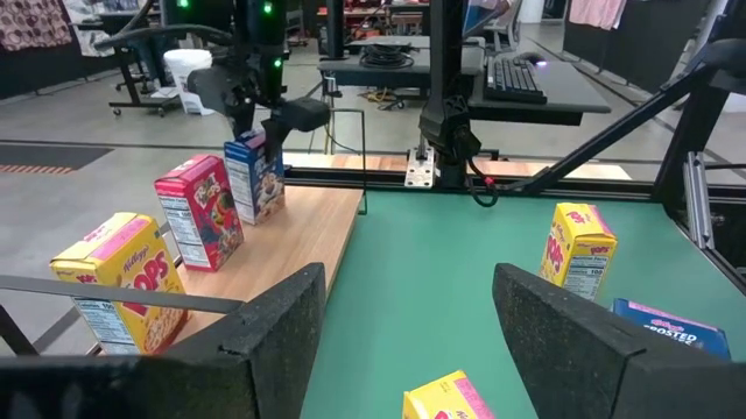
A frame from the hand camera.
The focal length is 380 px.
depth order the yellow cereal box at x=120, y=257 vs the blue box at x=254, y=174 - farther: The blue box.
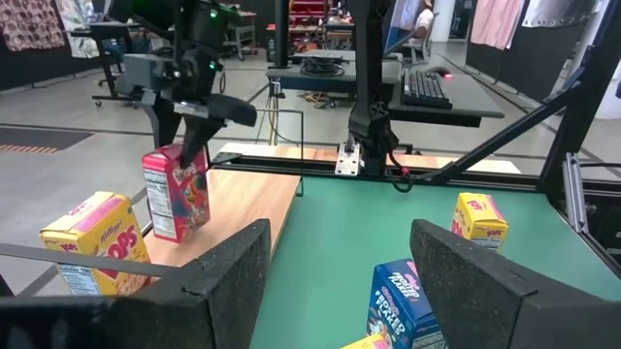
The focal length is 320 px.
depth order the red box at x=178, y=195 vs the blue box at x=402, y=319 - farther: The red box.
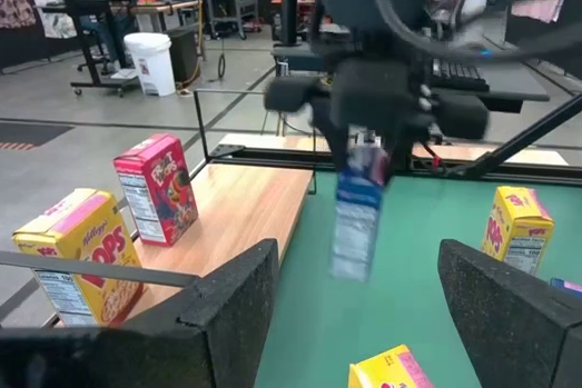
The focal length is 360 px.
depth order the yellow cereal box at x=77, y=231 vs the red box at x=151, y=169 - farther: The red box.
